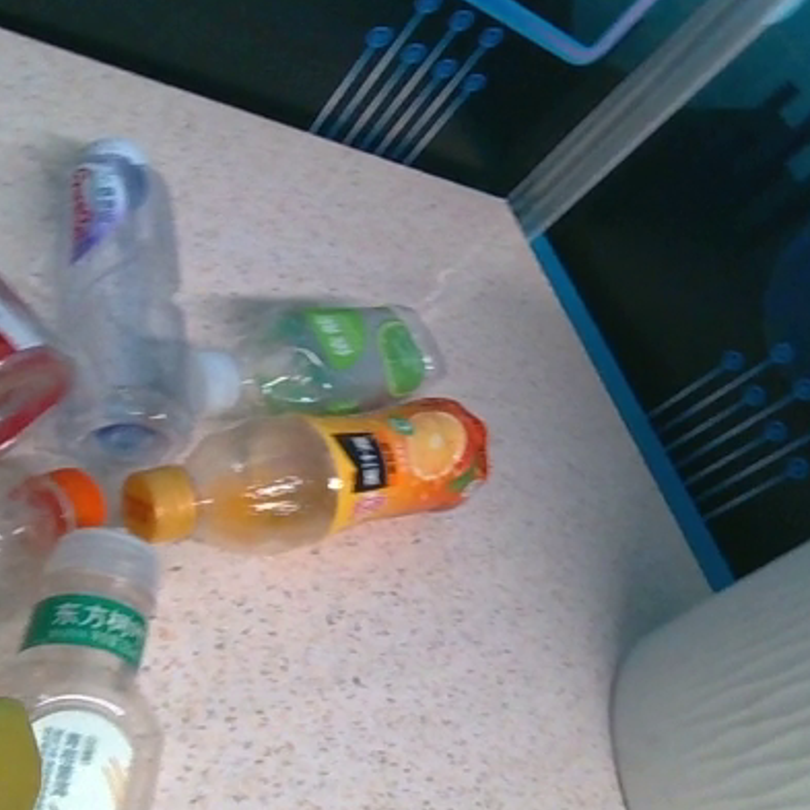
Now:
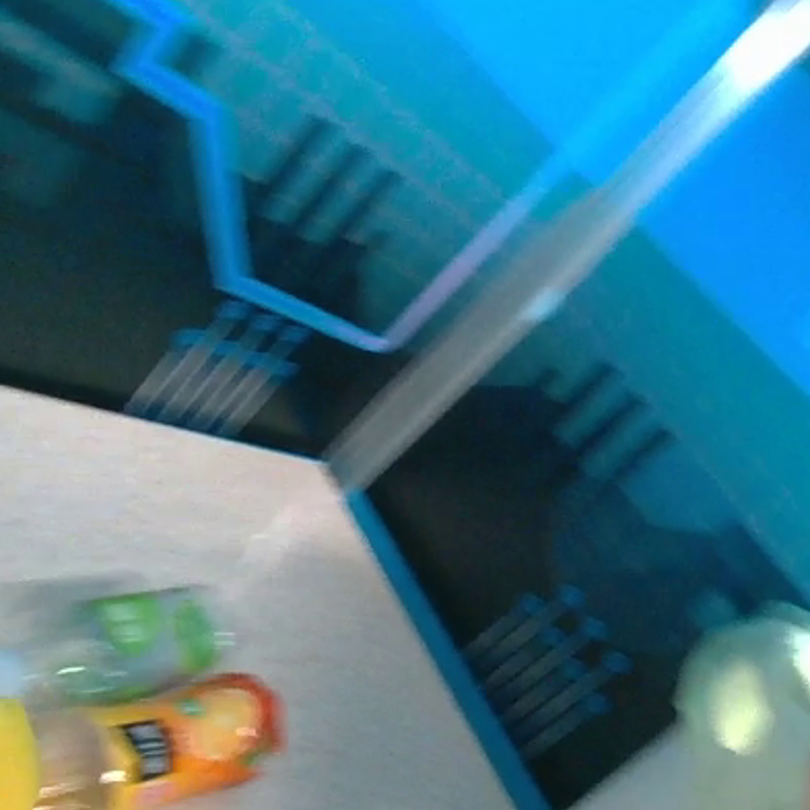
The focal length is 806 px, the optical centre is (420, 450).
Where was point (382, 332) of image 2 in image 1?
[592, 40]
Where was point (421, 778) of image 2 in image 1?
[610, 525]
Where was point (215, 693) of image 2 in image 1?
[424, 414]
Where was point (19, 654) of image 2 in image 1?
[233, 360]
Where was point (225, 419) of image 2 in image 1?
[400, 143]
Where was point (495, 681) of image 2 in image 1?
[683, 444]
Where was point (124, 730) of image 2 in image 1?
[341, 440]
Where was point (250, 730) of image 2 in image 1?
[456, 455]
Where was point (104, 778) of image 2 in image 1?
[325, 483]
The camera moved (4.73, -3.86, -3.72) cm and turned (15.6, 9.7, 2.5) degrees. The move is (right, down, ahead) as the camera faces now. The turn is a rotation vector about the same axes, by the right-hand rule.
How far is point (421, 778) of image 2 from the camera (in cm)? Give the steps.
In image 1: (610, 525)
Lens distortion: small
Corrected for the turn = (610, 525) rotated by (-15.6, -9.7, -2.5) degrees = (485, 747)
Disparity in x = 485 - 421 = 64 px
Pixels from centre = 485 - 420 = 65 px
Depth = (focal length * move right - pixels from centre * move ahead) / disparity = (806 * 4.73 - 65 * (-3.72)) / 64 = (3812.38 - (-241.8)) / 64 = 4054.18 / 64 = 63.3 cm
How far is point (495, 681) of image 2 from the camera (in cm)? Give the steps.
In image 1: (683, 444)
Lens distortion: small
Corrected for the turn = (683, 444) rotated by (-15.6, -9.7, -2.5) degrees = (548, 656)
Disparity in x = 548 - 495 = 53 px
Pixels from centre = 548 - 420 = 128 px
Depth = (focal length * move right - pixels from centre * move ahead) / disparity = (806 * 4.73 - 128 * (-3.72)) / 53 = (3812.38 - (-476.16)) / 53 = 4288.54 / 53 = 80.9 cm
